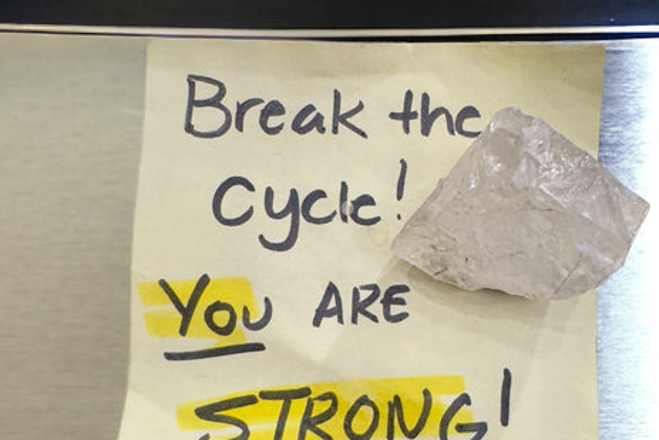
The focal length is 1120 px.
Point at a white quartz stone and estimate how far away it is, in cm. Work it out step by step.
Position in the image: (524, 217)
Opposite edges: (404, 225), (646, 205)
Size in the image = √((646 - 404)² + (225 - 205)²) = 243 px
True size ≈ 3.9 cm
Depth = focal length · true size / size in the image = 1120 · 3.9 / 243 = 18.0 cm
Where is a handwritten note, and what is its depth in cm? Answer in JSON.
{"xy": [330, 288], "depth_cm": 18.3}
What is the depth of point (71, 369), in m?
0.184
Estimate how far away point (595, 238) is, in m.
0.181
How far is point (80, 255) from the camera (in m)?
0.185
